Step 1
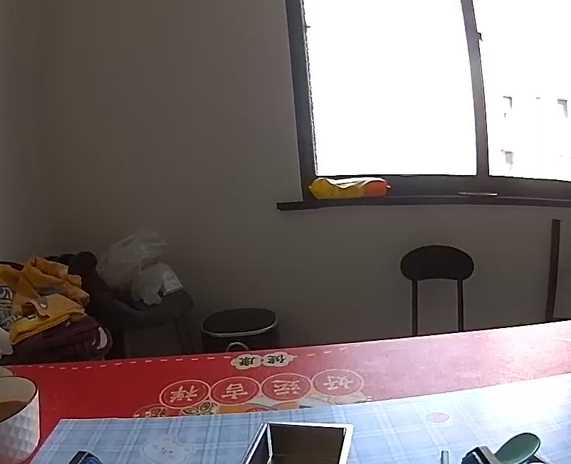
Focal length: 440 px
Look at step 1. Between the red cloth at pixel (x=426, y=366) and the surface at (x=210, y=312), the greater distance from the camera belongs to the surface at (x=210, y=312).
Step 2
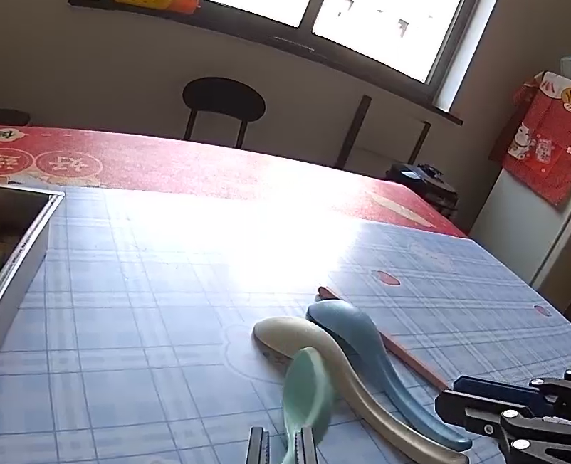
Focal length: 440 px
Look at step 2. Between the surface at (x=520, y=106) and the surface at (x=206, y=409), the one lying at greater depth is the surface at (x=520, y=106).
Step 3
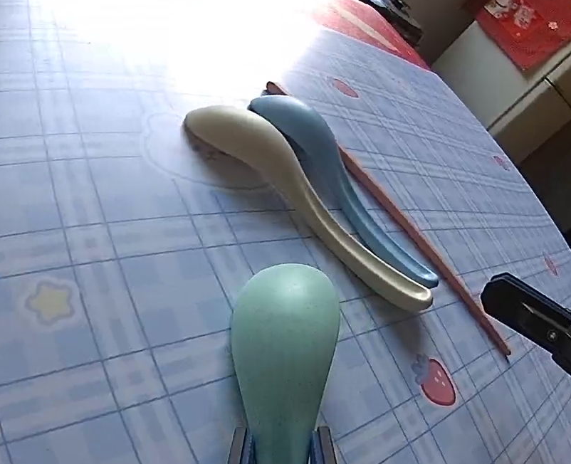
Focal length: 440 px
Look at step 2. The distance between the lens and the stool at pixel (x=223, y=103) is 1.2m.
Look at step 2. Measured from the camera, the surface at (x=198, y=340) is 0.2m away.
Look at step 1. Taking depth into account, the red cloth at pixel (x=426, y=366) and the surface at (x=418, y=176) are 1.1m apart.
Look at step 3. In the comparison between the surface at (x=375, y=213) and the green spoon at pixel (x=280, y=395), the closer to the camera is the green spoon at pixel (x=280, y=395).
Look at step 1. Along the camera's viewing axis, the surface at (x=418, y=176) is 1.5m out.
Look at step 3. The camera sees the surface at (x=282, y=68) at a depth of 0.3m.
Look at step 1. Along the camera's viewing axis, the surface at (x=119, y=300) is 1.1m out.
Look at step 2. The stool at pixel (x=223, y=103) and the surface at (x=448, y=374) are 1.1m apart.
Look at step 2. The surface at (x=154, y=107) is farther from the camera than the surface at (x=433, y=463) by 1.0m.
